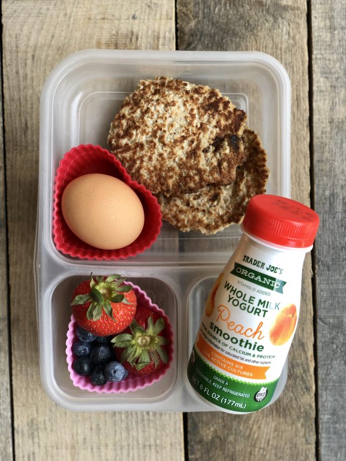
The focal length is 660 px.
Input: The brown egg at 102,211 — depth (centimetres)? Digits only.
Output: 42.5
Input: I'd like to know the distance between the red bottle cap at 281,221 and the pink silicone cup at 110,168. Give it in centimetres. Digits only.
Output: 14.4
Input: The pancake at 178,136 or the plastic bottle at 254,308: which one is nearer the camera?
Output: plastic bottle
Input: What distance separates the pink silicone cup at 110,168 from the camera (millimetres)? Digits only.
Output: 472
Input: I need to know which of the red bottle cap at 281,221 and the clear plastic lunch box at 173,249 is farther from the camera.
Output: clear plastic lunch box
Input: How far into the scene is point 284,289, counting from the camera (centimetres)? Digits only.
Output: 40.0
